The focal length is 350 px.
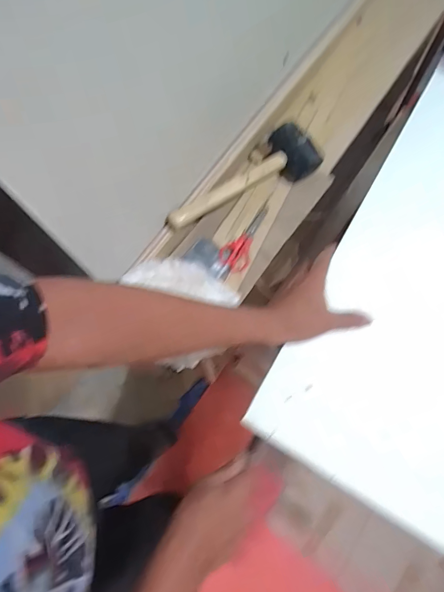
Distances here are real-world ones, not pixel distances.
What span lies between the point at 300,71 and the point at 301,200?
24.1 cm

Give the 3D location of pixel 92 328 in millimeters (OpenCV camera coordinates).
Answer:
(-107, 27, 291)

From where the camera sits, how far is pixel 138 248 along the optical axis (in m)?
0.516

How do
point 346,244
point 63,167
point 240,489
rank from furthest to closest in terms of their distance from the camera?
point 346,244 → point 240,489 → point 63,167

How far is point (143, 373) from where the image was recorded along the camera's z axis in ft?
3.934

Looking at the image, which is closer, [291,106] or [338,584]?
[291,106]

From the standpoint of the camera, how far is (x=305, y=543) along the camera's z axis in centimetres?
127.3

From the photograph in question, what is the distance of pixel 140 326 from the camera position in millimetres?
316

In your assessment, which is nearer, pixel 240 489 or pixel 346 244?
pixel 240 489

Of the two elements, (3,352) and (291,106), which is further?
(291,106)

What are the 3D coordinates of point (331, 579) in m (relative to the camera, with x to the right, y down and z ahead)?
(0.368, 0.953, 1.191)

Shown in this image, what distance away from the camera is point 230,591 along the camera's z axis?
126.1 cm

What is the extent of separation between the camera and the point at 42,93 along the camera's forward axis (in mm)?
255

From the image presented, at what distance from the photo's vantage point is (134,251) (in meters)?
0.515

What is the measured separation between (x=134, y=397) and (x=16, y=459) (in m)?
0.910

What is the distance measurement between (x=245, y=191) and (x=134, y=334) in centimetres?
36.3

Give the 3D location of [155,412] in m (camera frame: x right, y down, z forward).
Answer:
(-0.234, 0.409, 1.244)

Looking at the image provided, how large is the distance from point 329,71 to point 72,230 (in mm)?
587

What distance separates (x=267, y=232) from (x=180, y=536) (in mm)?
436

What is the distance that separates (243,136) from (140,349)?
436 millimetres

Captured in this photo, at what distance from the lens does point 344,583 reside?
116.9 cm

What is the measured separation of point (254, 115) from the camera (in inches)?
23.28

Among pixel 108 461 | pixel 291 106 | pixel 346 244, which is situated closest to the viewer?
pixel 346 244
